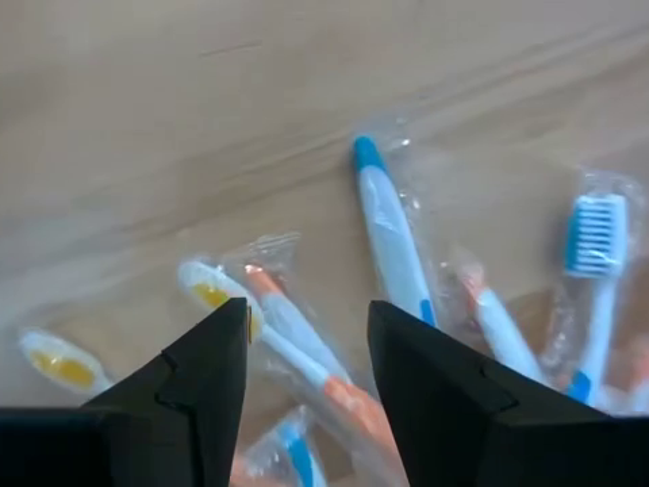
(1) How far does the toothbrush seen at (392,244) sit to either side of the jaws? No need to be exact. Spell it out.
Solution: thirty-five millimetres to the right
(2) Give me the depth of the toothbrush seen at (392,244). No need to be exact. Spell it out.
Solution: one hundred fifty-four millimetres
